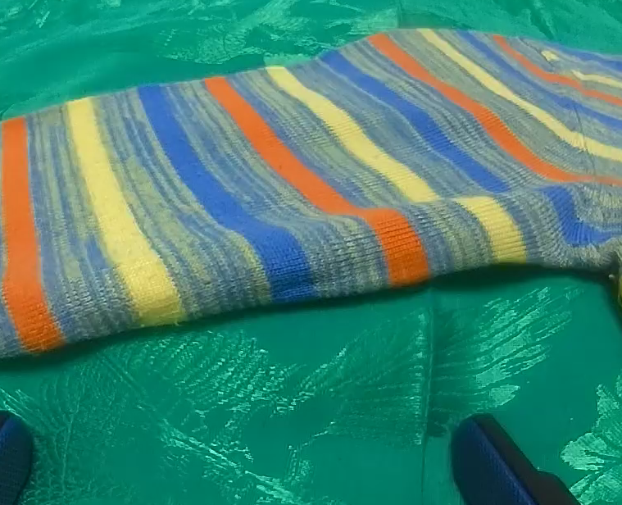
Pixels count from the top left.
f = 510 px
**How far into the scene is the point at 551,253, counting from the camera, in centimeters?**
12.6 centimeters

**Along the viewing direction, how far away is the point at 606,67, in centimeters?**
24.0 centimeters

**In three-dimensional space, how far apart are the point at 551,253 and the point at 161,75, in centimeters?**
15.8 centimeters

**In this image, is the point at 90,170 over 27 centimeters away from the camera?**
No

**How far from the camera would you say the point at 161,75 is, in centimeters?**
19.1 centimeters

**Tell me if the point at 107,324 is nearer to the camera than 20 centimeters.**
Yes

